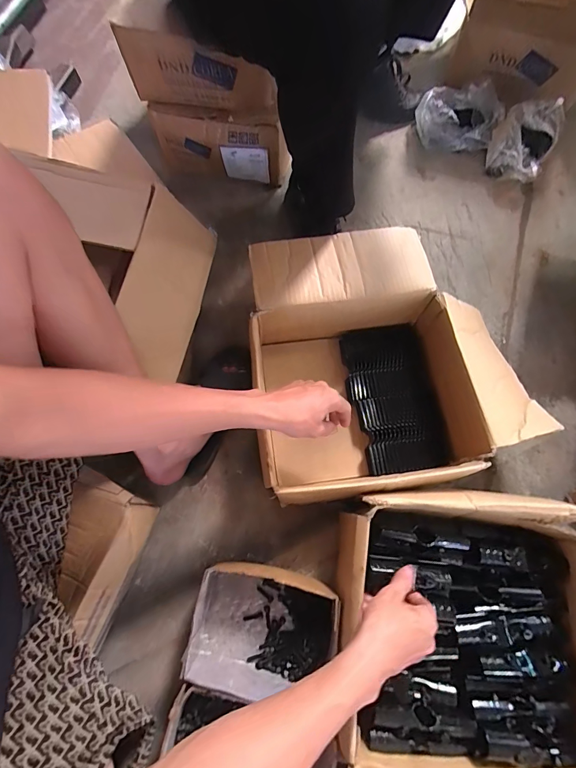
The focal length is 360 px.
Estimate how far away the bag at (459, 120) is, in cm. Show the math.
Edges: (414, 115), (504, 115)
Real span ≈ 20.9 cm
Span in the image = 504 − 414 = 90 px
Depth = focal length × real span / span in the image = 360 × 20.9 / 90 = 83.6 cm
